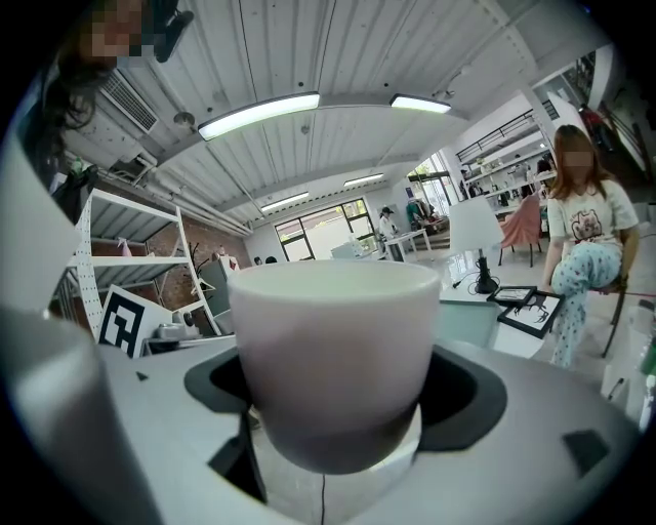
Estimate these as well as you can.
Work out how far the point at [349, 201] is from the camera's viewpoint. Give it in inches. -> Maybe 194.3 inches.
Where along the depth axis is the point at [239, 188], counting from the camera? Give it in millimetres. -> It's about 2709 millimetres away.
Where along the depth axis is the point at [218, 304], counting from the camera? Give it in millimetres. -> Maybe 1880 millimetres.
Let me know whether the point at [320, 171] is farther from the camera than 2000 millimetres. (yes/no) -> Yes.
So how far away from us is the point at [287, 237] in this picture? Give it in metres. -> About 4.759 metres.
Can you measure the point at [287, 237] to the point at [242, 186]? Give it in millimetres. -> It comes to 2408 millimetres.
